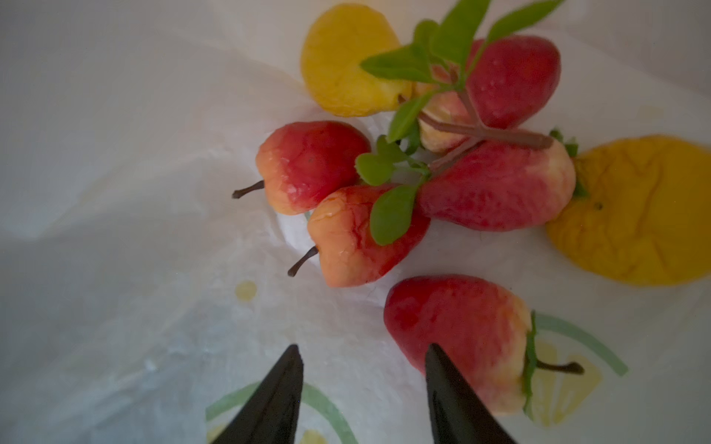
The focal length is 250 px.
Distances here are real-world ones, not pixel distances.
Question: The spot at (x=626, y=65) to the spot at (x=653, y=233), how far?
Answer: 5 in

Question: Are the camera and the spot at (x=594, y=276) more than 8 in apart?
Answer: no

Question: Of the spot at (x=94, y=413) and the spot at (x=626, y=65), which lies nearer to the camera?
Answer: the spot at (x=626, y=65)

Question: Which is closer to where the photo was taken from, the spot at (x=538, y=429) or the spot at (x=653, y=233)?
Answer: the spot at (x=653, y=233)

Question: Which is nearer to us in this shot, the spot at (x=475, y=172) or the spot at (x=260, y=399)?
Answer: the spot at (x=260, y=399)

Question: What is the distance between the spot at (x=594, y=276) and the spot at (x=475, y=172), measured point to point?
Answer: 4 in

